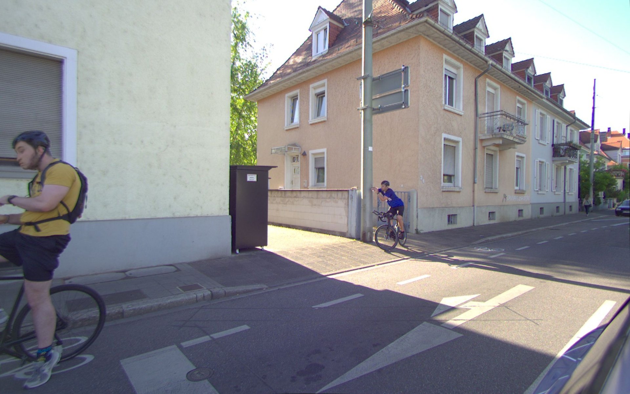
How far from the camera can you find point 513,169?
59.6 ft

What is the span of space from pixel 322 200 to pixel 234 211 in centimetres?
420

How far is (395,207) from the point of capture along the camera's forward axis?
937cm

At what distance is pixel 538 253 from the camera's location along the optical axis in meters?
8.56

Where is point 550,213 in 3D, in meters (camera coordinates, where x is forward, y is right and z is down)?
(22.56, 16.57, 1.37)

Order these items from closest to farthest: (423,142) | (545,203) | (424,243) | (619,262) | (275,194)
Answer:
(619,262), (424,243), (423,142), (275,194), (545,203)

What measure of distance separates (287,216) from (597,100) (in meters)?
34.6

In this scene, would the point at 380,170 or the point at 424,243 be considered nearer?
the point at 424,243

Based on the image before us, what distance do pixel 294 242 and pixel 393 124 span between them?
677 centimetres

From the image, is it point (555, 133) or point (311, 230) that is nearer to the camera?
point (311, 230)

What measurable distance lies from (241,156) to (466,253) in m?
24.1

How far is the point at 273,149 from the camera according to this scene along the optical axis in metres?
19.7

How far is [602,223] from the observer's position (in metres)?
17.6

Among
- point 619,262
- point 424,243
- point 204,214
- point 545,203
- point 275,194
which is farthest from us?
point 545,203

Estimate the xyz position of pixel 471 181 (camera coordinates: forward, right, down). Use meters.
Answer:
(14.82, 7.30, -0.52)

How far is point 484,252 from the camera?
8578 mm

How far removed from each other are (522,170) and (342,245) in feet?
54.0

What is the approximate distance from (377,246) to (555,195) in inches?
849

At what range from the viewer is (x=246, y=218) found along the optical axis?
24.5 ft

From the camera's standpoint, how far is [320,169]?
56.0ft

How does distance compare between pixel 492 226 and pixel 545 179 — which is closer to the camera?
pixel 492 226

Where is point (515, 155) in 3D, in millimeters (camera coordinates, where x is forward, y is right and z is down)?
(18305, 11521, -2027)

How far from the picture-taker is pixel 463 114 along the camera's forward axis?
1420cm
